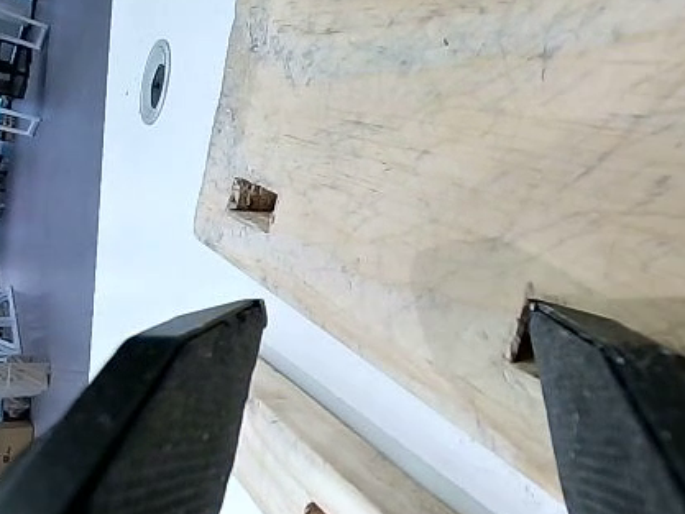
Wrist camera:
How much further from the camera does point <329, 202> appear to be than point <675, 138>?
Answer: 6.9cm farther.
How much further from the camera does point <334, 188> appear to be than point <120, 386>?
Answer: 8.4cm farther.
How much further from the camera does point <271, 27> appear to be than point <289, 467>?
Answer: 4.8cm farther.
